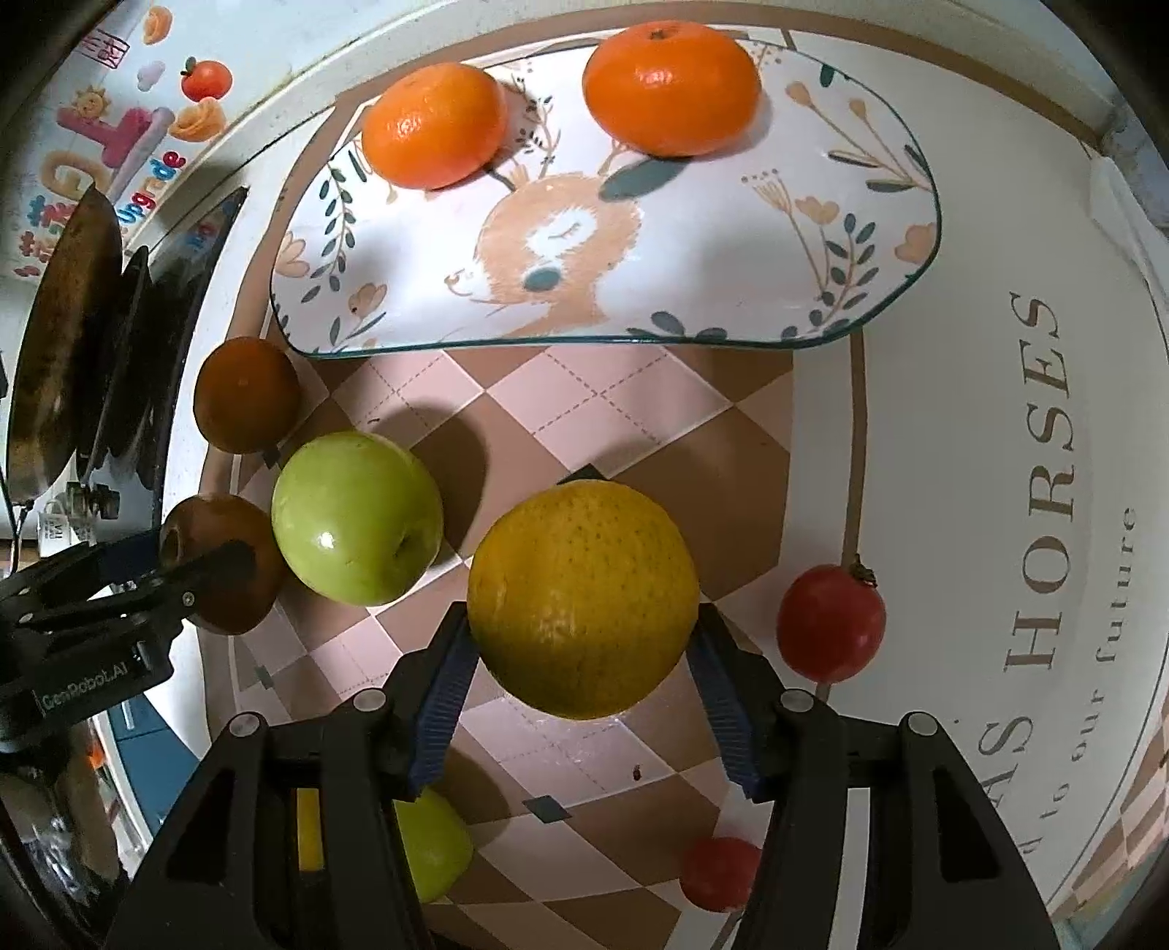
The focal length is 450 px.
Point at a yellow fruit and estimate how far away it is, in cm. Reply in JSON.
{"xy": [582, 595], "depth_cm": 8.8}
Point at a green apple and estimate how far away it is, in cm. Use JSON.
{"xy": [355, 503], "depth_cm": 11.3}
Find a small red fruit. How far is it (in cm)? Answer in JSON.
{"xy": [830, 625], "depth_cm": 9.7}
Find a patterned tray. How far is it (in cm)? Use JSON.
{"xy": [789, 239], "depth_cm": 11.8}
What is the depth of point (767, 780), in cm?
6.0
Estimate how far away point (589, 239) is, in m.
0.14
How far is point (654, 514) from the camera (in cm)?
9.9
